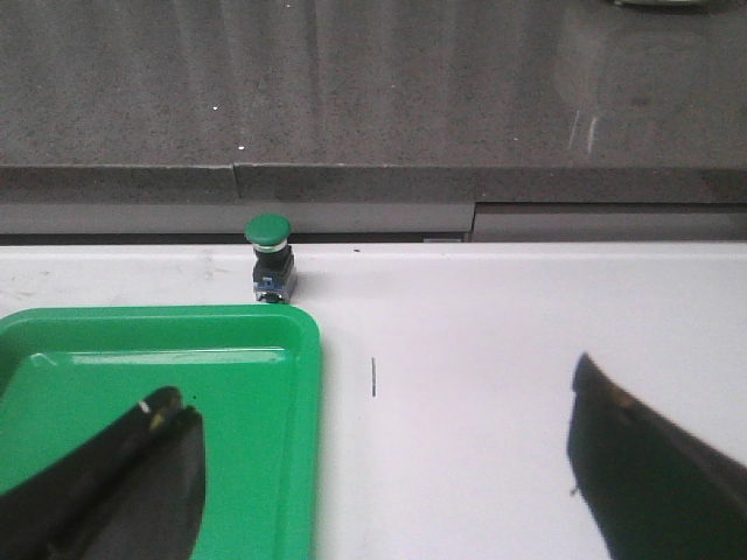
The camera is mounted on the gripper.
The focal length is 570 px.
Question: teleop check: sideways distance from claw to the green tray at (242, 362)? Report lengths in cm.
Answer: Left by 10.9 cm

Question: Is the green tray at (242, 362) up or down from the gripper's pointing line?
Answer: Down

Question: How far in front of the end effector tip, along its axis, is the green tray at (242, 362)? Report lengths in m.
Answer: Approx. 0.310 m

